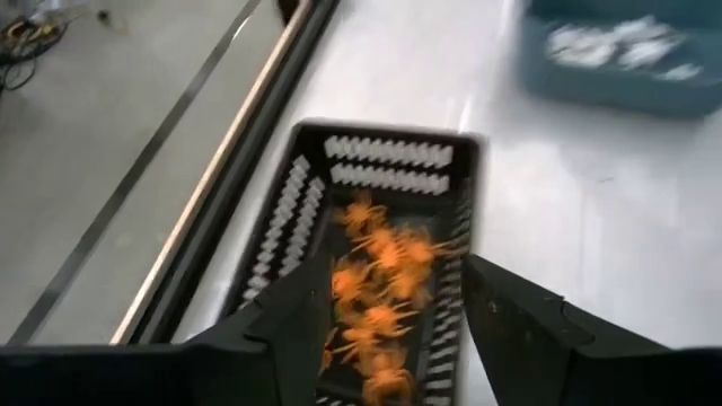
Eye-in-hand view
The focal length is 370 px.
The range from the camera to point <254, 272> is 189 millimetres.
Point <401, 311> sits 204 millimetres from the camera.
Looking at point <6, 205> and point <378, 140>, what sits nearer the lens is point <378, 140>.
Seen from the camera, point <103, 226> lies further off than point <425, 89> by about 1027 millimetres.
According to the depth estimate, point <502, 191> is 235 millimetres from the camera.
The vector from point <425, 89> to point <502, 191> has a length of 106 millimetres.
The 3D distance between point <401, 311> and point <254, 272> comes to 83 millimetres.
